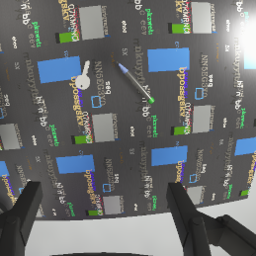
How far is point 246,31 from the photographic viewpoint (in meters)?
0.38

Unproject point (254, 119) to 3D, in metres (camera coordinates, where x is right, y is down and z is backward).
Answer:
(0.271, -0.019, -0.453)

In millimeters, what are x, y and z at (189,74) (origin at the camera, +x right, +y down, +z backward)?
(111, -95, -405)

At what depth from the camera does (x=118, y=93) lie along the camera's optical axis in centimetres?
40.8

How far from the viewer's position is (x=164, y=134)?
1.470 ft

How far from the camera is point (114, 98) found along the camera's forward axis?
0.41m

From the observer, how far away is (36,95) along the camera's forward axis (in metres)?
0.40

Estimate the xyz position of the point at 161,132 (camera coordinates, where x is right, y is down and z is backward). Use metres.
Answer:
(0.064, 0.009, -0.446)

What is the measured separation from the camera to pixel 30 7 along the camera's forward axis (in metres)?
0.33

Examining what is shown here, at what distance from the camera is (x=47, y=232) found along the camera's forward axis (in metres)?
1.41

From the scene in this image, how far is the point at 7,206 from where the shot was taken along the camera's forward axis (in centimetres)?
49.0

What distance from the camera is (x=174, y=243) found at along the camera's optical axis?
1551 mm
